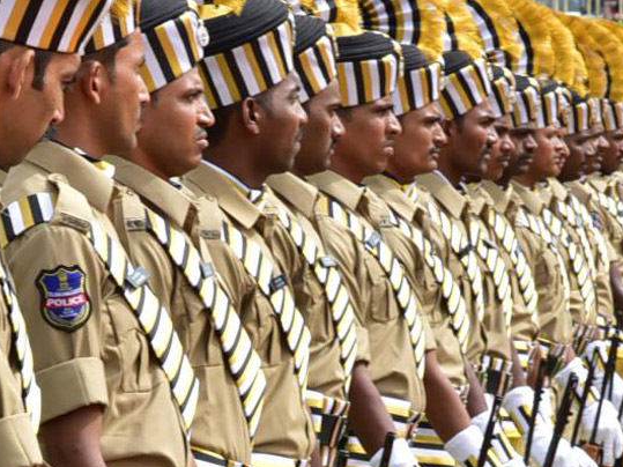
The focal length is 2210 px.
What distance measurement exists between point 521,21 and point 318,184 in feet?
17.3

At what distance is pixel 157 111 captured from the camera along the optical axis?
16.4 ft

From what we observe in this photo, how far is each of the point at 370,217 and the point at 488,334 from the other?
1676 mm

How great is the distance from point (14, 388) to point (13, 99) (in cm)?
67

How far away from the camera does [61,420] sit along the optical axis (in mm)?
3962

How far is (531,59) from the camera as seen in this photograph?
12273 millimetres

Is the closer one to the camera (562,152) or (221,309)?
(221,309)

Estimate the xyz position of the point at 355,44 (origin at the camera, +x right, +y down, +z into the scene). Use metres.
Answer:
(0.14, -0.62, 7.27)

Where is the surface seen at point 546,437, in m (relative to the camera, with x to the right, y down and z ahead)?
(0.98, 0.85, 9.32)

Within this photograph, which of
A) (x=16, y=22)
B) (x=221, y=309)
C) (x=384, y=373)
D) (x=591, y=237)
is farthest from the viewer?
(x=591, y=237)

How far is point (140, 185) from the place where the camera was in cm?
485

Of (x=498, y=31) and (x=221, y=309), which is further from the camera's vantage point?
(x=498, y=31)

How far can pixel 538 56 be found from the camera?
40.3ft

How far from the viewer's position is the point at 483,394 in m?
8.13

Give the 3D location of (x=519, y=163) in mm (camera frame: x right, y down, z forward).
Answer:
(1048, -354, 11223)

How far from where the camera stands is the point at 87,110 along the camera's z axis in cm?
454

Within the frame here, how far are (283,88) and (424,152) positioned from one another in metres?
2.57

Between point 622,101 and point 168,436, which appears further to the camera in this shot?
point 622,101

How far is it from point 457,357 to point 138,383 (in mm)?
3806

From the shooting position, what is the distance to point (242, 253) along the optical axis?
17.4ft

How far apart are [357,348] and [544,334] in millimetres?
4705

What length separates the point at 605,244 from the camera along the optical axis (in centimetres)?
1310

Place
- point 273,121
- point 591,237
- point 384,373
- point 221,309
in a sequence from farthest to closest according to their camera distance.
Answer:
point 591,237 > point 384,373 > point 273,121 > point 221,309
